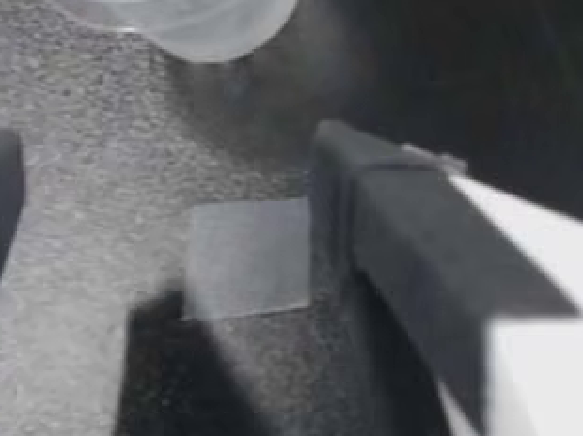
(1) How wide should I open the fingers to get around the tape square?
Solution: 19 millimetres.
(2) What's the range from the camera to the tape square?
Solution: 173 millimetres.
